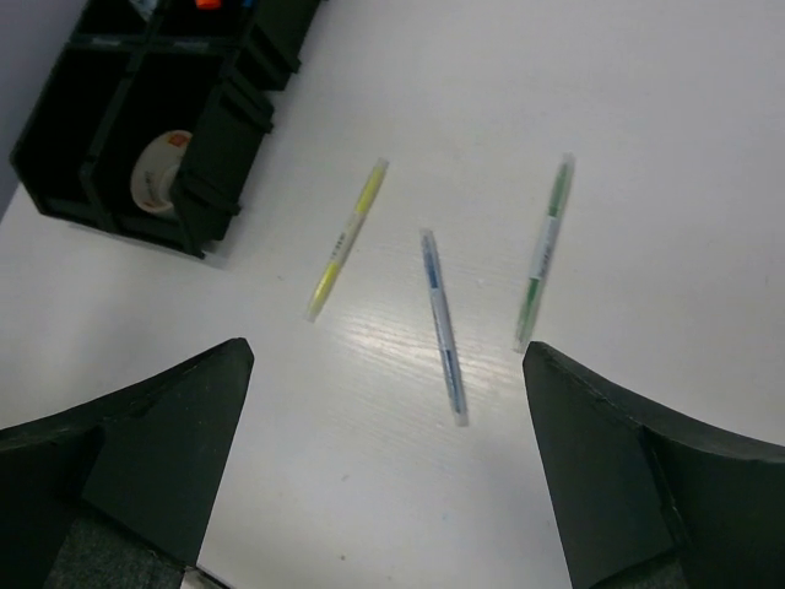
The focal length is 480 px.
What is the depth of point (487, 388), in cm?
33.9
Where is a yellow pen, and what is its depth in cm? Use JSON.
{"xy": [369, 193], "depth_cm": 41.3}
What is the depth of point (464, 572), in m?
0.313
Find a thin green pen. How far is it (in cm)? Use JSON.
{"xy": [541, 264], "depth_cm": 34.7}
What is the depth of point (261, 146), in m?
0.475
